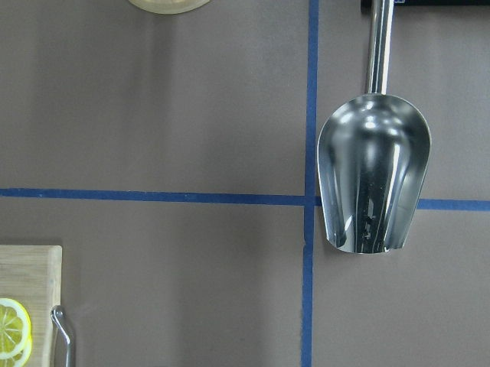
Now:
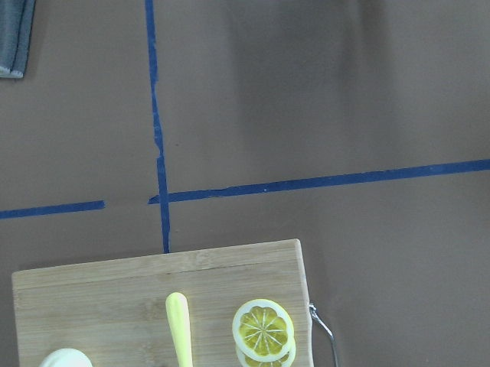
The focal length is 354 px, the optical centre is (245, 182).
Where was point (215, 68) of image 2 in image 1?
[18, 73]
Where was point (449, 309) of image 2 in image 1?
[179, 328]
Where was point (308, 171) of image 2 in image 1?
[81, 183]
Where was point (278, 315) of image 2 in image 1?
[17, 315]
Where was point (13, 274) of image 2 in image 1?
out of view
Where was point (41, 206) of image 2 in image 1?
out of view
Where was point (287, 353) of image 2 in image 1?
[20, 353]
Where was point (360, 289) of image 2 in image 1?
[107, 300]
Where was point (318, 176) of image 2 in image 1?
[89, 188]
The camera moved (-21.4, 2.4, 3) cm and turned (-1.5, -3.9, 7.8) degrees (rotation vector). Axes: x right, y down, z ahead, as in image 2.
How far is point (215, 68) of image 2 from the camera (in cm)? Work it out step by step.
Same point in image 1: (18, 73)
Lens distortion: small
Corrected for the turn = (18, 73) rotated by (1.5, 3.9, -7.8) degrees = (36, 97)
Shift in x = 36 − 215 = -179 px
Pixels from centre = 36 − 245 = -209 px
Depth = (focal length × move right − pixels from centre × move ahead) / shift = (354 × (-21.4) − (-209) × 3) / (-179) = (-7575.6 − (-627)) / (-179) = -6948.6 / (-179) = 38.8 cm
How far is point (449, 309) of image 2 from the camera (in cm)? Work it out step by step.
Same point in image 1: (179, 328)
Lens distortion: small
Corrected for the turn = (179, 328) rotated by (1.5, 3.9, -7.8) degrees = (223, 322)
Shift in x = 223 − 449 = -226 px
Pixels from centre = 223 − 245 = -22 px
Depth = (focal length × move right − pixels from centre × move ahead) / shift = (354 × (-21.4) − (-22) × 3) / (-226) = (-7575.6 − (-66)) / (-226) = -7509.6 / (-226) = 33.2 cm
